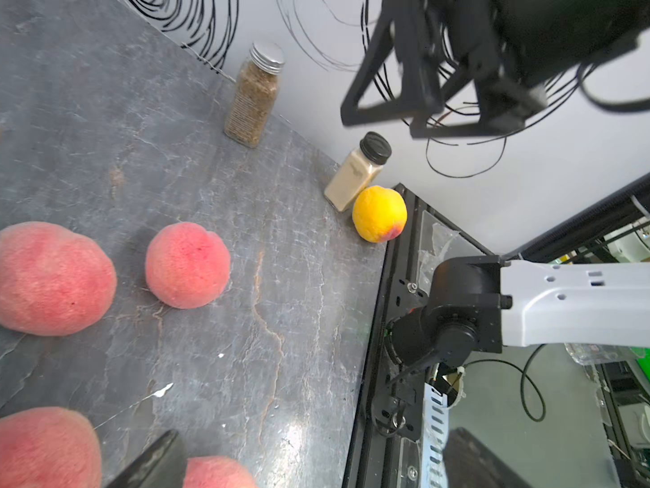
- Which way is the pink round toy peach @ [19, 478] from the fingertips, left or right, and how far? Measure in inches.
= 5.8 to the left
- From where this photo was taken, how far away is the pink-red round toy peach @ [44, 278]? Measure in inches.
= 7.7
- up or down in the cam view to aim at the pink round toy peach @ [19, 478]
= down
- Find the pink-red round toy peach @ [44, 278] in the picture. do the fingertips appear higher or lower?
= lower
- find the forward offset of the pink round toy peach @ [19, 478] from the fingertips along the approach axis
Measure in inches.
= 1.1
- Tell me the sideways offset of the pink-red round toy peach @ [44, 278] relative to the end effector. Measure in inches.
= 6.9 to the left
